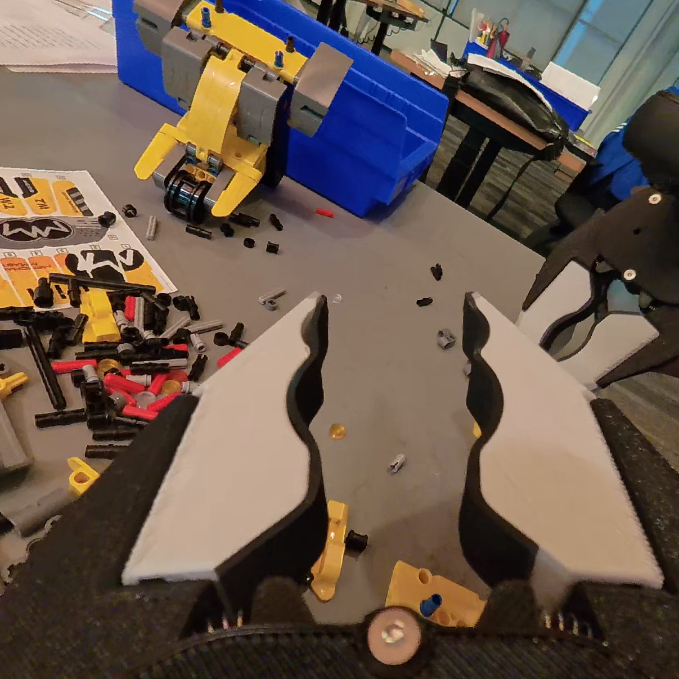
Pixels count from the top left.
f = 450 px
* **3D distance between the spot at pixel (342, 512) and the spot at pixel (565, 167) (cm):** 161.4
* **spatial distance the spot at pixel (271, 566) to the spot at pixel (15, 480) (cm):** 15.1
* **range to the spot at pixel (342, 512) (cm):** 19.7
* **the spot at pixel (271, 566) camera depth (cm):** 6.8
* **camera depth of the spot at pixel (66, 575) (cm):** 6.7
* **the spot at pixel (15, 480) distance to camera (cm):** 17.7
